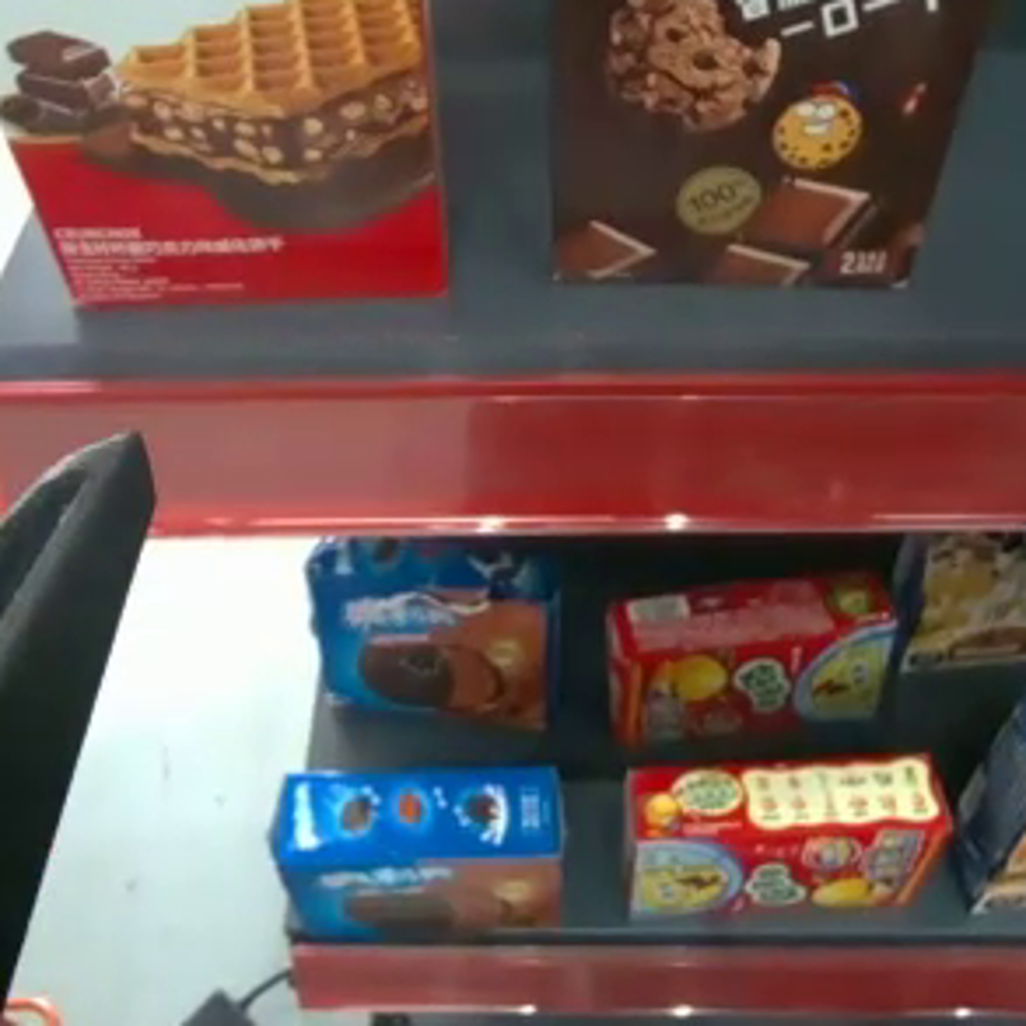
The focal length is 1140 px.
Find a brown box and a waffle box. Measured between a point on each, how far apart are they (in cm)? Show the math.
Brown box: pixel (765, 26), depth ≈ 24.0 cm
Waffle box: pixel (197, 33), depth ≈ 24.7 cm
Gap in the image plane ≈ 12.2 cm
Depth gap = 24.7 - 24.0 = 0.7 cm
Distance = sqrt(gap in the image plane^2 + depth gap^2) = sqrt(12.2^2 + 0.7^2) = 12.2 cm
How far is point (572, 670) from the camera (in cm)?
71.1
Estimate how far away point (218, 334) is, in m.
0.299
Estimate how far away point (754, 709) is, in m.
0.663
